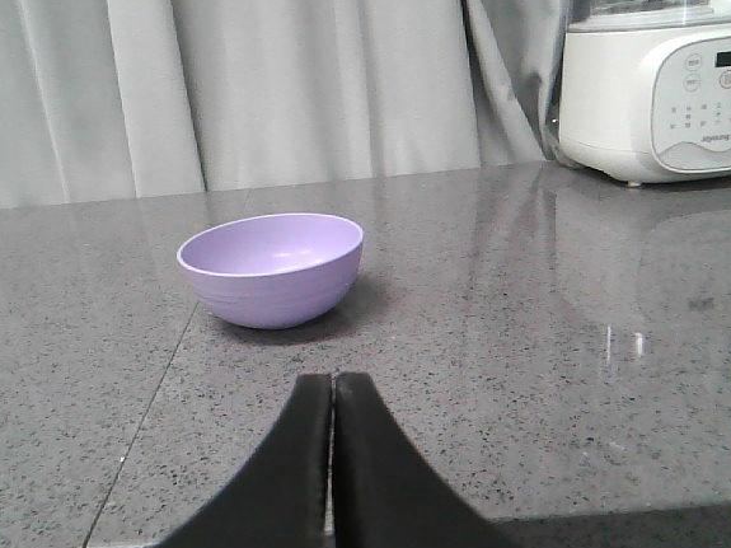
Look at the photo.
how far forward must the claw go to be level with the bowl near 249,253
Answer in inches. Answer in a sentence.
Along the tool axis, the bowl near 249,253 sits beyond the tool tip by 14.8in.

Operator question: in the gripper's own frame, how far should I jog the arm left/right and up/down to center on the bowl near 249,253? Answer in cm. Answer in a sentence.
The alignment correction needed for the bowl near 249,253 in the gripper frame is 6.3cm to the left and 10.5cm down.

